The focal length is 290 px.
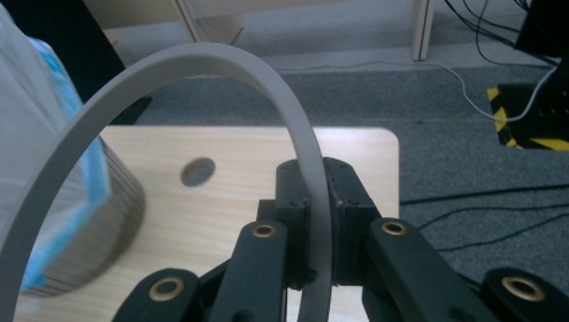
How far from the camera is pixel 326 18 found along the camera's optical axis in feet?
6.33

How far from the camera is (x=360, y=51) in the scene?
159.9 centimetres

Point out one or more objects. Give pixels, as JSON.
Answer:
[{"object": "ring", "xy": [201, 61]}, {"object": "bag", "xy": [38, 152]}]

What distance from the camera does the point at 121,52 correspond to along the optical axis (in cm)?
221.8

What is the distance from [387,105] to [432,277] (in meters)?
1.33

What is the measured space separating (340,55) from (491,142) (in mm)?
885

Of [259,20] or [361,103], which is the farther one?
[259,20]

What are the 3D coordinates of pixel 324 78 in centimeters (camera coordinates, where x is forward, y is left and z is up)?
(151.5, -21.1, 43.7)

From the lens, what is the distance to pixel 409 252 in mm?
62

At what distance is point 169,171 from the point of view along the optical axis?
401 millimetres

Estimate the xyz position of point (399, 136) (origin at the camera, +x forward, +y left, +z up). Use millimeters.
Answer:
(1165, -464, 105)

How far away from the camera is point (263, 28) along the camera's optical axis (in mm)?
2020

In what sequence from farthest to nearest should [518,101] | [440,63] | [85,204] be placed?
[440,63] > [518,101] > [85,204]

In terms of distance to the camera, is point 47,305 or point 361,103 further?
point 361,103

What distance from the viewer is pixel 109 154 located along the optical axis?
1.080 feet

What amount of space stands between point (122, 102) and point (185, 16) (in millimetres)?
1586

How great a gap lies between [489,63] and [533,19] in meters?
0.35

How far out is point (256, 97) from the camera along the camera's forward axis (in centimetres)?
152.6
